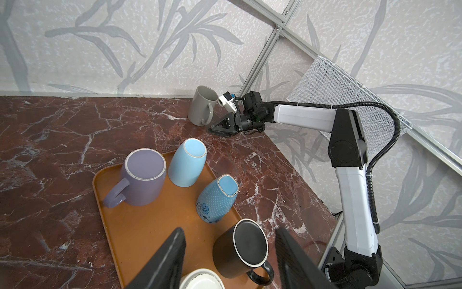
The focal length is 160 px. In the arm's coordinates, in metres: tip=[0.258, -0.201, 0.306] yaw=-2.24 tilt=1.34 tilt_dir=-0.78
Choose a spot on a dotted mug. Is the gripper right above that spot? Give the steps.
Dotted mug: pixel (216, 200)
Where the gripper would land: below the image
Offset right in the image ≈ 0.073 m
Offset up in the image ≈ 0.154 m
Image right, in the arm's axes = (cos(yaw), sin(yaw)) = (cos(-2.24), sin(-2.24)) = (-0.620, -0.784)
Image up, in the arm's axes = (-sin(yaw), cos(yaw)) = (0.784, -0.620)
Move = offset right × image right + offset up × image up = 0.073 × (-0.620, -0.784) + 0.154 × (0.784, -0.620) = (0.075, -0.153) m
Target = tip + move = (0.258, -0.201) + (0.075, -0.153) = (0.333, -0.354) m
Length of the move = √(0.075² + (-0.153)²) = 0.170 m
Lined up (within 0.02 m)? 0.170 ≥ 0.02, so no
